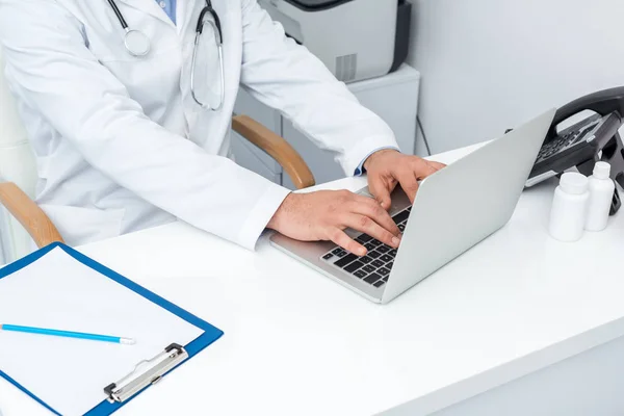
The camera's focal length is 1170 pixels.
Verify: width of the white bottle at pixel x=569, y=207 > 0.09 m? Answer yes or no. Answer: No
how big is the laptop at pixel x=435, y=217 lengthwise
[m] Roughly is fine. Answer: 0.3
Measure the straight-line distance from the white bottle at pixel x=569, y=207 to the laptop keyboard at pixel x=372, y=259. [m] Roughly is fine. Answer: 0.3
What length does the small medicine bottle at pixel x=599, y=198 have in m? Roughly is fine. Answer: 0.1
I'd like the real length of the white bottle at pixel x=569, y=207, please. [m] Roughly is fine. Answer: 0.1
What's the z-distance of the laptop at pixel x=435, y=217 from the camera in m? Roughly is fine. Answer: 1.3
